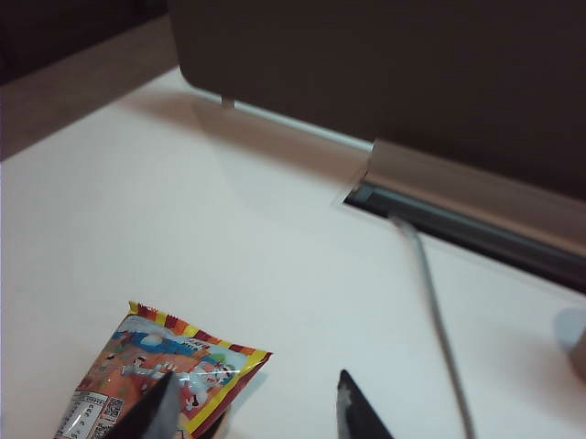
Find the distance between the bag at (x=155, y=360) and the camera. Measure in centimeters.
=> 30.8 cm
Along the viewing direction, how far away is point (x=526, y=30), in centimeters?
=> 45.1 cm
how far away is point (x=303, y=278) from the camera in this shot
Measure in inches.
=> 19.8 in
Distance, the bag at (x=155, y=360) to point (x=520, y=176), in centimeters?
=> 50.9 cm
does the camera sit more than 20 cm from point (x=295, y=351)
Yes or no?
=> yes
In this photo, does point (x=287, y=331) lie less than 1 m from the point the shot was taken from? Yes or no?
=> yes
